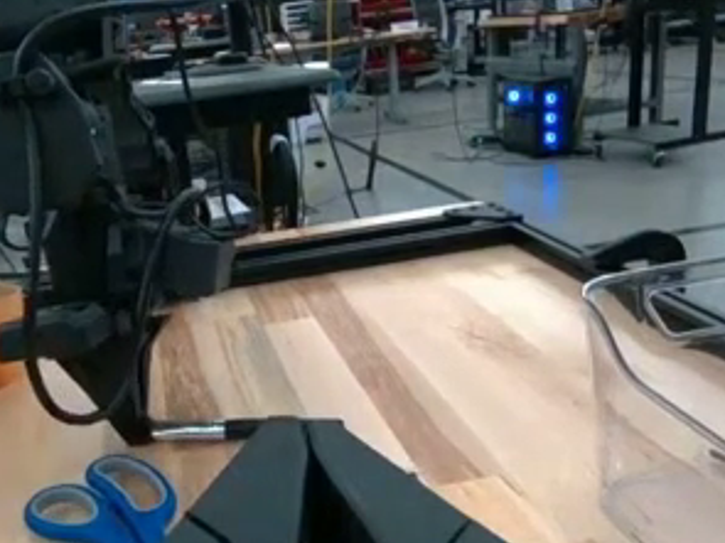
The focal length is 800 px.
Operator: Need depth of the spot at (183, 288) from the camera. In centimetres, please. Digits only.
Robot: 43.5
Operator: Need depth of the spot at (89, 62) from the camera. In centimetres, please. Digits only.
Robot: 41.1
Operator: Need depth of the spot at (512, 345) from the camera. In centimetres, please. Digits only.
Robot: 58.7
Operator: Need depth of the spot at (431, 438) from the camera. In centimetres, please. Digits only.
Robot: 47.2
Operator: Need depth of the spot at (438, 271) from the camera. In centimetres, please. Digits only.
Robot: 74.8
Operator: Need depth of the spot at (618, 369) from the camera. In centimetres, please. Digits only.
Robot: 51.5
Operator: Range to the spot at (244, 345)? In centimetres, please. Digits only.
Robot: 61.3
